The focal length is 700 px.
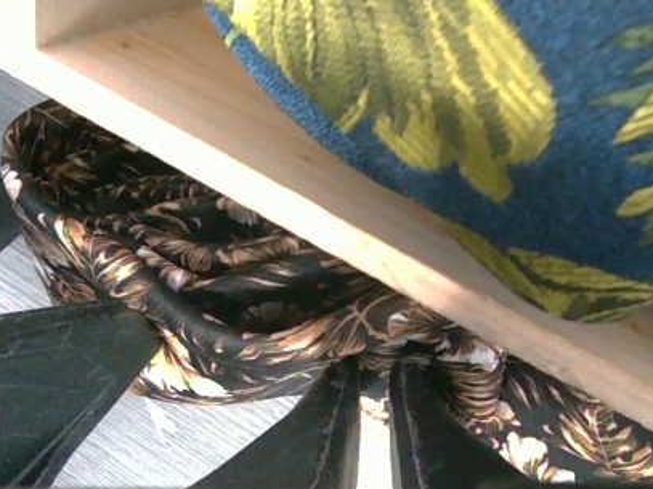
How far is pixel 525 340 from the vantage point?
0.269ft

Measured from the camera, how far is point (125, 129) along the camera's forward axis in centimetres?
9.9

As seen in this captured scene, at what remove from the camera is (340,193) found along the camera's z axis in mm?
92

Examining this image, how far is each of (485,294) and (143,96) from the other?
0.054 meters

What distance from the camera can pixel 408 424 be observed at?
0.101m

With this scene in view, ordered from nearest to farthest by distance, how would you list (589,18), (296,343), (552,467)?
(589,18)
(296,343)
(552,467)

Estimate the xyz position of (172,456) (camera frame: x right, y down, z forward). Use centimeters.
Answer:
(-4.9, 6.8, 22.3)

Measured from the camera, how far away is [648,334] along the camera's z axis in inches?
3.31

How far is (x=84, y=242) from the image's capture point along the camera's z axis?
5.15 inches

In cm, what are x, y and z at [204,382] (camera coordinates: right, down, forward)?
(-2.3, 2.7, 13.4)

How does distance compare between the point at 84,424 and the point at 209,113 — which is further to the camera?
the point at 84,424

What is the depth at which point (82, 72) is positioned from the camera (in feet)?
0.327

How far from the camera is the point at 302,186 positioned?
3.59 inches

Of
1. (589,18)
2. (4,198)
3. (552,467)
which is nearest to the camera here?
(589,18)

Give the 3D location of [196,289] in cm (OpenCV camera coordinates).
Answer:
(-2.3, 0.8, 12.6)

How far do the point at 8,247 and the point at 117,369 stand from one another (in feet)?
0.330

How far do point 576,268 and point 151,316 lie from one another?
9.2cm

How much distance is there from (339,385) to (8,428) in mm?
58

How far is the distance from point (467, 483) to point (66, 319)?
0.078 metres

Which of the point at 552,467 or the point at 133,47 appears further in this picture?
the point at 552,467

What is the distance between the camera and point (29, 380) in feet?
0.403

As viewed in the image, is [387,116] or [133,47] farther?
[133,47]

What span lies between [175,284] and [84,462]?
0.512 ft
